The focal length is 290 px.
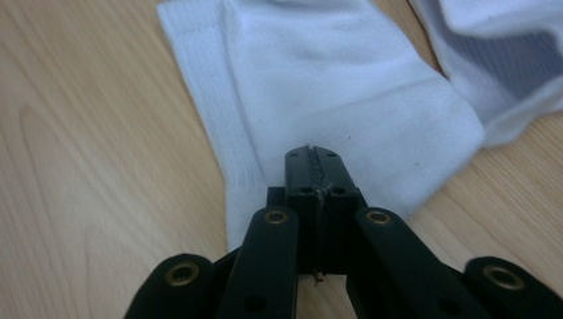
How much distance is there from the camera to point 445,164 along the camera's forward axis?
11.0cm

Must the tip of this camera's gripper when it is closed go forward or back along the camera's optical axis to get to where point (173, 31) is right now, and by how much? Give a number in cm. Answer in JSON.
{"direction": "forward", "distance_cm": 2.0}

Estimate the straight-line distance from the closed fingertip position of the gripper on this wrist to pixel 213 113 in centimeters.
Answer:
4.4

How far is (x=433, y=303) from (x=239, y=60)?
97mm

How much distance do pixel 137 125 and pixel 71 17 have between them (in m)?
0.066

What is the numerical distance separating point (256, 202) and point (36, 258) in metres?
0.080

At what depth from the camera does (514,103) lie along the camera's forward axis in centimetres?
12.8

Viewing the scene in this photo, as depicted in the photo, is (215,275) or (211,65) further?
(211,65)

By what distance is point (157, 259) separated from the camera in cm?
10.2

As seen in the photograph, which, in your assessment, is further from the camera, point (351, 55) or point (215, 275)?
point (351, 55)

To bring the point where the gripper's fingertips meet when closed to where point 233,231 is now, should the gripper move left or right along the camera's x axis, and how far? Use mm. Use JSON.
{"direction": "left", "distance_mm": 26}

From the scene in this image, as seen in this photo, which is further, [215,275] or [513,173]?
[513,173]

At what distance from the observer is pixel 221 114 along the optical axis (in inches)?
4.25

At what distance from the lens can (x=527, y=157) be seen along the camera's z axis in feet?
0.423

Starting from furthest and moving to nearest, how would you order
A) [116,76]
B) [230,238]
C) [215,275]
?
[116,76] → [230,238] → [215,275]

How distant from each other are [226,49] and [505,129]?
127mm

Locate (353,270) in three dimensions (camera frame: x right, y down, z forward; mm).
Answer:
(19, 29, 74)

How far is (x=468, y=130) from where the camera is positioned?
111 millimetres

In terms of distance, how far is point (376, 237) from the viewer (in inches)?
2.53

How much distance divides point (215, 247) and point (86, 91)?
87mm

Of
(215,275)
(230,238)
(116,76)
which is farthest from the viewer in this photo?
(116,76)

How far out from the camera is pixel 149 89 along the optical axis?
125mm

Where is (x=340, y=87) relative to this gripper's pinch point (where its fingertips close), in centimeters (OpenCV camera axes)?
(1.5, -3.5, 0.1)

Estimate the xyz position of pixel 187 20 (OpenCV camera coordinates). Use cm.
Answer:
(-4.4, -6.5, 13.5)

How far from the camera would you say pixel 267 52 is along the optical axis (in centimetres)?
11.4

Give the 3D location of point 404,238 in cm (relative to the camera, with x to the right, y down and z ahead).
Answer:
(2.7, 1.8, 6.4)

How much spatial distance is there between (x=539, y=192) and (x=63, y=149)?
0.652 ft
